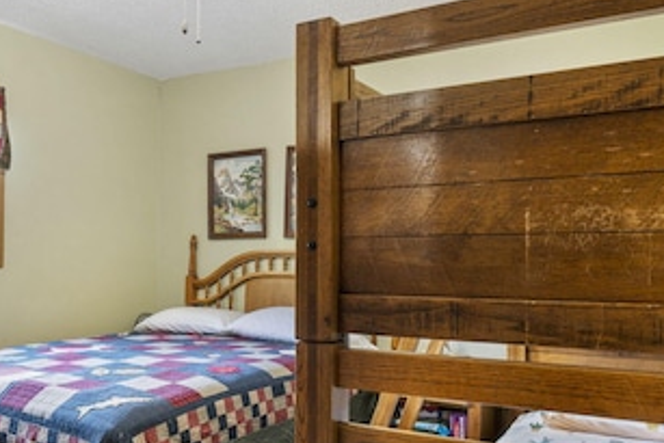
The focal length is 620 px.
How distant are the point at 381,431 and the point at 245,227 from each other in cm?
331

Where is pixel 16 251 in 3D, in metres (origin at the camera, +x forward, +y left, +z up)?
(3.56, 1.90, -0.19)

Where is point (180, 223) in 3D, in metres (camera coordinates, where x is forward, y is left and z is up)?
(4.61, 1.16, -0.02)

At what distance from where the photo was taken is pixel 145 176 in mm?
4592

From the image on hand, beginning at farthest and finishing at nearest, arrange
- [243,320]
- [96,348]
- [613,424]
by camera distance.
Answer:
[243,320] > [96,348] > [613,424]

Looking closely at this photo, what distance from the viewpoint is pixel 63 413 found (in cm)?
193

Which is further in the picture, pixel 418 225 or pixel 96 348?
pixel 96 348

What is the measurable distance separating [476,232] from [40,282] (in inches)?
132

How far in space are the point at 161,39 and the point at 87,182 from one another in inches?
41.9

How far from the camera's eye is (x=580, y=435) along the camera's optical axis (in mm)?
2478

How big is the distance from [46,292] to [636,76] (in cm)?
363

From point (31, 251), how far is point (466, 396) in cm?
333

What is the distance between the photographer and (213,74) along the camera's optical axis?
180 inches

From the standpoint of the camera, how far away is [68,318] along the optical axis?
388 cm

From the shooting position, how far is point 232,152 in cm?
442

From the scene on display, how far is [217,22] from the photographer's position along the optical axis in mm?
3664

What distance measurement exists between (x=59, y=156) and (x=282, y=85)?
156cm

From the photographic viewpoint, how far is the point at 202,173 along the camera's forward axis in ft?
14.9

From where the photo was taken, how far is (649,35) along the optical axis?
3481mm

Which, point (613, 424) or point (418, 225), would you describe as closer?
point (418, 225)

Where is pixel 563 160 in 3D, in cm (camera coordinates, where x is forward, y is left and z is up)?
(104, -37, 10)

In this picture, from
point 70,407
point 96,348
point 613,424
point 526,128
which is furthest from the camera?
point 96,348

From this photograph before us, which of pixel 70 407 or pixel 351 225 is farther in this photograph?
pixel 70 407
